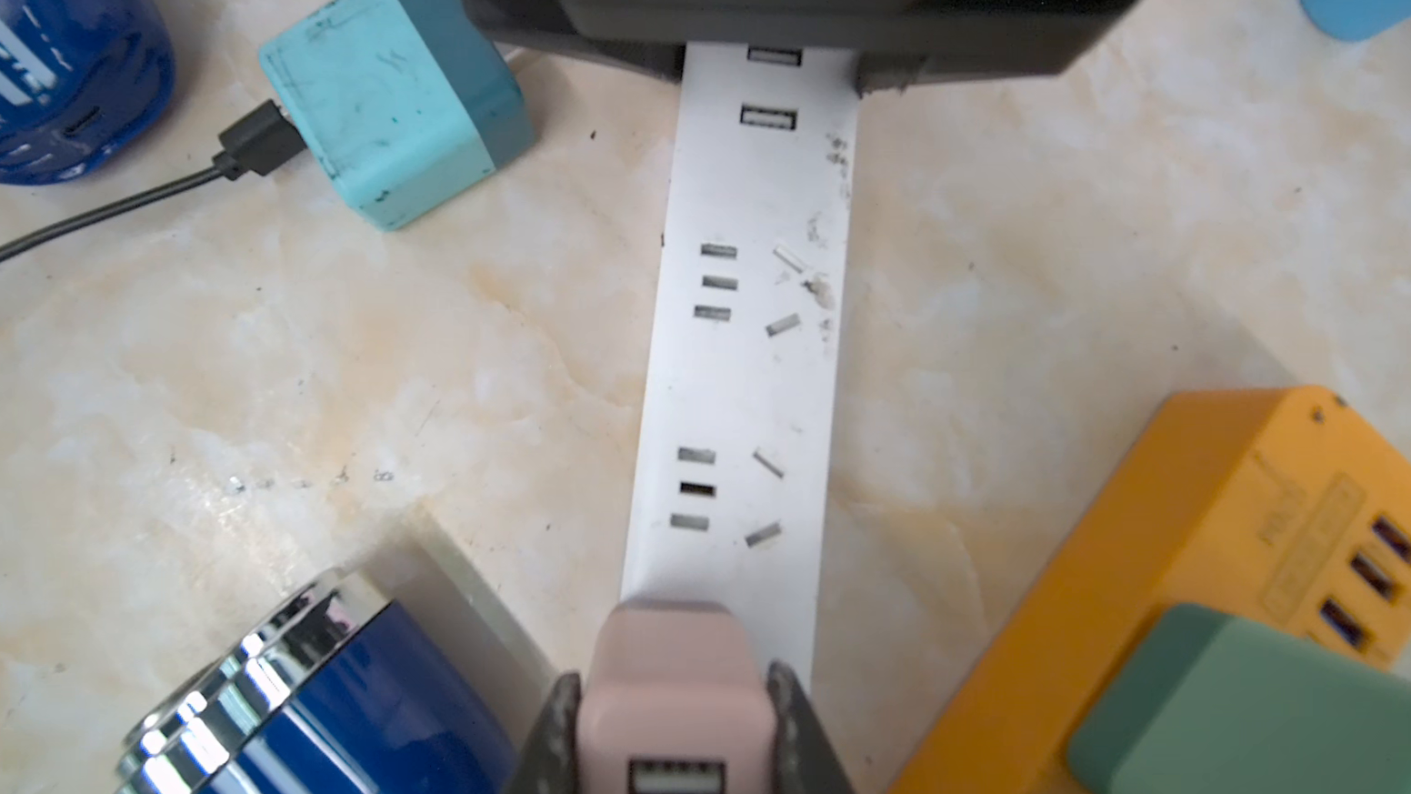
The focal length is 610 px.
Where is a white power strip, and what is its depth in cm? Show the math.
Pixel: (725, 535)
Edges: (650, 352), (836, 369)
Size in the image = sqrt((836 - 650)**2 + (369 - 352)**2) = 187 px
Actual size ~ 3.9 cm
Distance from the camera = focal length * actual size / size in the image = 610 * 3.9 / 187 = 12.7 cm
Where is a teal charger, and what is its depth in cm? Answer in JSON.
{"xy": [398, 91], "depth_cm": 12.9}
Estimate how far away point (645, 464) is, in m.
0.123
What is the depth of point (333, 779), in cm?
10.8
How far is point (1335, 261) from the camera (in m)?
0.173
